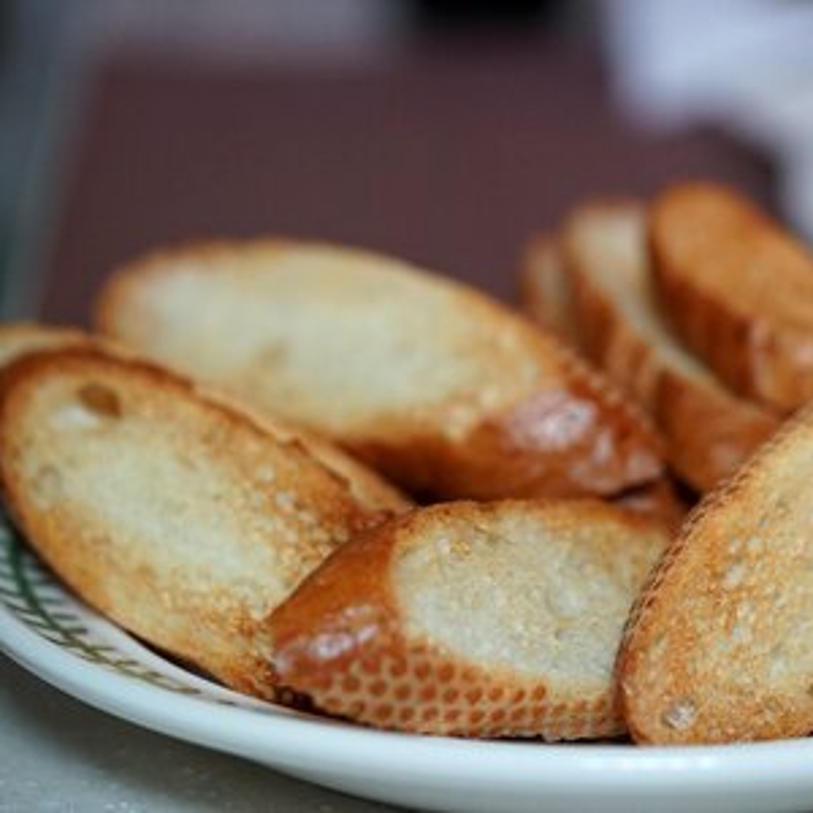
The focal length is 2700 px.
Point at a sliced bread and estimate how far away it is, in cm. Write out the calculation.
Pixel: (386, 367)
Edge pixels: (120, 275), (657, 459)
Size in the image = √((657 − 120)² + (459 − 275)²) = 568 px
Physical size ≈ 10.3 cm
Depth = focal length × physical size / size in the image = 2700 × 10.3 / 568 = 49.0 cm
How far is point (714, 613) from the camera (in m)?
0.40
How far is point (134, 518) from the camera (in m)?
0.44
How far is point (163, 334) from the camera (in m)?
0.51
